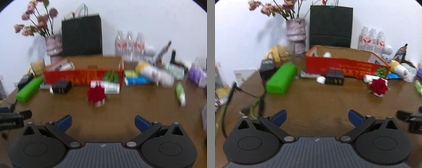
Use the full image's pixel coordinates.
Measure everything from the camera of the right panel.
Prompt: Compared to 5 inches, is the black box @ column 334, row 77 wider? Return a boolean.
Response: False

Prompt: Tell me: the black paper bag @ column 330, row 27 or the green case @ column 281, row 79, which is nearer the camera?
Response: The green case

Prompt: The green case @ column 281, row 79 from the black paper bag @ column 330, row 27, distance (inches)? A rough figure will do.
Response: 17 inches

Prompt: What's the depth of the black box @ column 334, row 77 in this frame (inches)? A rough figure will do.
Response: 11 inches

